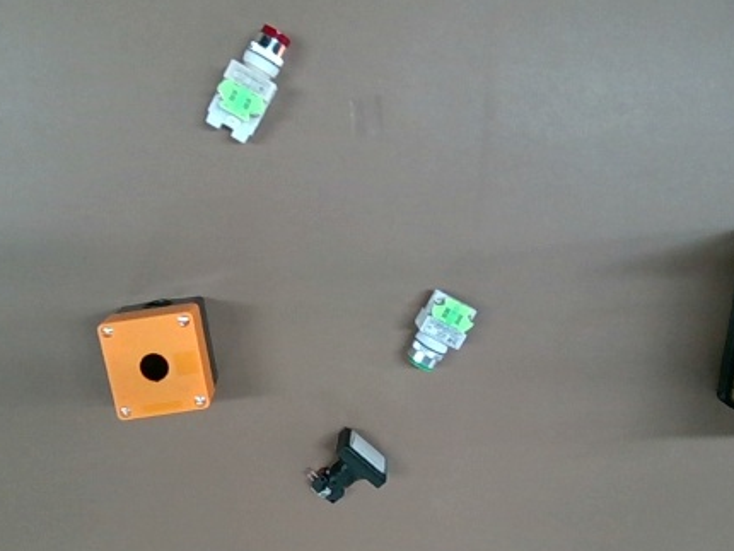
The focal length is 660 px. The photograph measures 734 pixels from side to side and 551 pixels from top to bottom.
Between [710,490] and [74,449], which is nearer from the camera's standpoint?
[74,449]

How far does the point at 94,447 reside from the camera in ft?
1.81

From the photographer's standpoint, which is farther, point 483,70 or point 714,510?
point 714,510

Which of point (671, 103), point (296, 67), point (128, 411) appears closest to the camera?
point (128, 411)

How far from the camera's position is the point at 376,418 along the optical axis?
57.6 centimetres

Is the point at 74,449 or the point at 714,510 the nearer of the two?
the point at 74,449

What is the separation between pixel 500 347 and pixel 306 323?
0.555 feet

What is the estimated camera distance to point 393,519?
23.41 inches

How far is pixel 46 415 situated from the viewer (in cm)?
54.3

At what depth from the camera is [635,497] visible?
61.6 cm

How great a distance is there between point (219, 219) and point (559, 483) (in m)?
0.39

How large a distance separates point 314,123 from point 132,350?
224mm

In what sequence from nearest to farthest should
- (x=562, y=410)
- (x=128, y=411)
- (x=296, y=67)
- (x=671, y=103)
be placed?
(x=128, y=411) → (x=296, y=67) → (x=671, y=103) → (x=562, y=410)

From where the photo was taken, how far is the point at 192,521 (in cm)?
57.4

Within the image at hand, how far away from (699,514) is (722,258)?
24.4cm

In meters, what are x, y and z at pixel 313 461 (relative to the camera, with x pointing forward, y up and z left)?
(0.577, -0.166, 0.048)

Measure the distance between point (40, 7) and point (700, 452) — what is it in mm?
671

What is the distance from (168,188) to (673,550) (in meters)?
0.57

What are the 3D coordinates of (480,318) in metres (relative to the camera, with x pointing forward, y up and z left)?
(0.570, -0.037, -0.096)

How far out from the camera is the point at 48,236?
51.9 centimetres

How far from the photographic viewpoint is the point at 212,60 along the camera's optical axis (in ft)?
1.68

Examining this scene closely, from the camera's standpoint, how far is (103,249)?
525 millimetres

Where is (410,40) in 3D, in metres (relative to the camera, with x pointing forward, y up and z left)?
(0.526, 0.180, -0.032)
